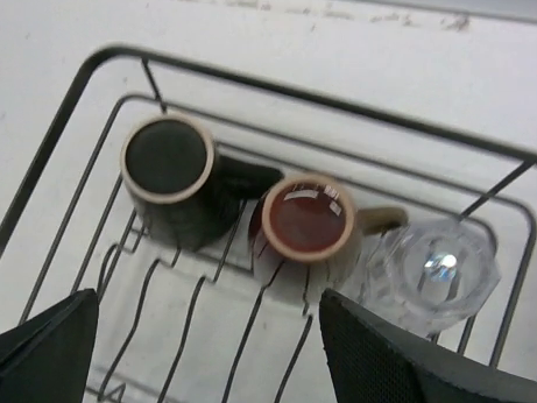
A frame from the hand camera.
the brown mug at (x=308, y=231) forward offset from fingertips along the approach axis: 2.1 in
forward reach from the jaw tips to the black mug at (x=189, y=190): 3.2 in
the brown mug at (x=308, y=231) lateral offset relative to the gripper: right by 1.8 in
side offset from the gripper to the black mug at (x=189, y=190): left by 0.4 in
